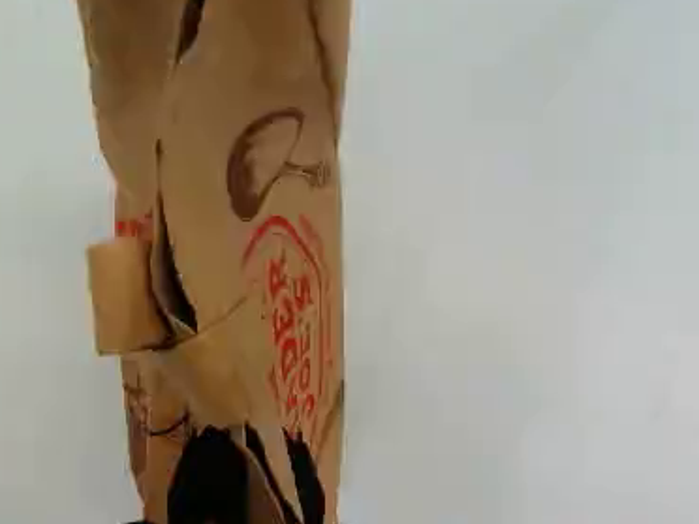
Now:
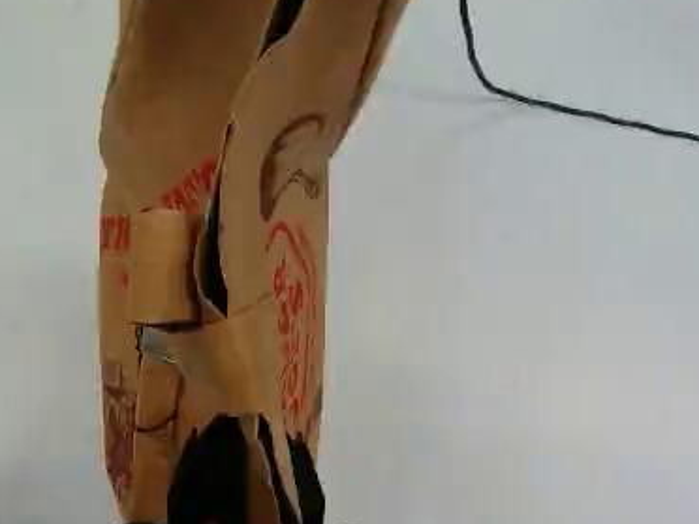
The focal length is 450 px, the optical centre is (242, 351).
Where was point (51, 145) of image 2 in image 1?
out of view
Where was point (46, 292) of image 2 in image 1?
out of view
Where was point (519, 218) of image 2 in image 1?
[688, 146]
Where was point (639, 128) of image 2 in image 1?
out of view
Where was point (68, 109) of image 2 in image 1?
out of view
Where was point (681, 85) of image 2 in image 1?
out of view
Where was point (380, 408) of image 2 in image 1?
[457, 451]
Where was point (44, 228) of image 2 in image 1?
out of view
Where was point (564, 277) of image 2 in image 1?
out of view
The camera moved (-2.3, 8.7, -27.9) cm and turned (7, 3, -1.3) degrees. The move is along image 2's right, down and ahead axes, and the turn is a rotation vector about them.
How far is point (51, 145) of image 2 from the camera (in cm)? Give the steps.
Match in image 1: out of view, so can't triangulate
Depth by eye ~ 70.8 cm
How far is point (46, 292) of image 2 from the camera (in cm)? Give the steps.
Match in image 1: out of view, so can't triangulate
Depth by eye ~ 71.3 cm
